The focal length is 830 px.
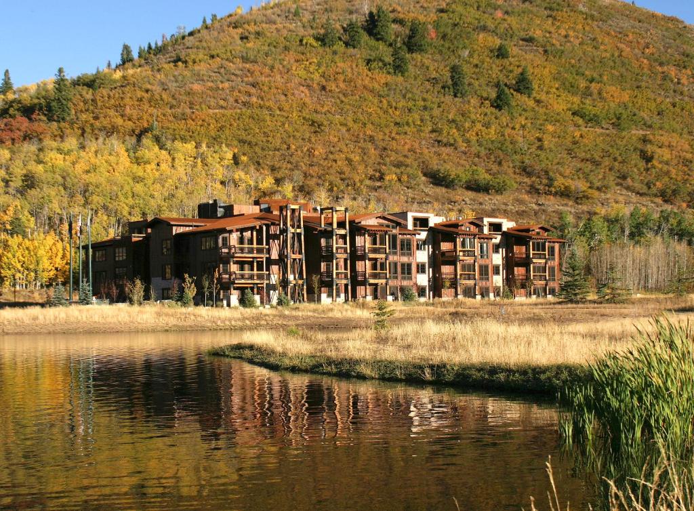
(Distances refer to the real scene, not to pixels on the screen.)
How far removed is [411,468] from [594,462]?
3631 mm

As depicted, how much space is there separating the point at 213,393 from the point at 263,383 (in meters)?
2.70

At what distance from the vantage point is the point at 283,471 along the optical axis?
16469 millimetres

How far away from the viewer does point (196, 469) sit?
664 inches

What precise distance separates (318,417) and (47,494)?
8.71 meters

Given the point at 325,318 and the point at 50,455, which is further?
the point at 325,318

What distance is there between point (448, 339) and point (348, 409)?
1188 centimetres

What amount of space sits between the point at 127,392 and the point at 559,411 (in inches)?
661

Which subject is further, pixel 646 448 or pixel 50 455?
pixel 50 455

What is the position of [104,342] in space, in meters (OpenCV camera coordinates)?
(-14.62, 5.24, 49.69)

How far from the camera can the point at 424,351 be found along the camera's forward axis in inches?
1293

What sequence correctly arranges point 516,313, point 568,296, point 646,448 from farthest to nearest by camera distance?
point 568,296 > point 516,313 > point 646,448

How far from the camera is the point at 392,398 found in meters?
25.3

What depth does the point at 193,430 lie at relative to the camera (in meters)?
20.9

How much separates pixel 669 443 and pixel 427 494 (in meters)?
4.47

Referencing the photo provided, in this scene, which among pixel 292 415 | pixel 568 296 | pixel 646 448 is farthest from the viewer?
pixel 568 296

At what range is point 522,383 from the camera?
25.8m

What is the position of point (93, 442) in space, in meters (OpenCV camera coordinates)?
(-6.02, 4.45, 19.59)

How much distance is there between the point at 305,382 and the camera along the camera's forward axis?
29.7 m

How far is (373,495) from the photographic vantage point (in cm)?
1477

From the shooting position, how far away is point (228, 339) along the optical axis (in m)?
50.2

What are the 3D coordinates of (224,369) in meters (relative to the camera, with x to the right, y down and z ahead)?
(-5.05, 4.68, 34.06)
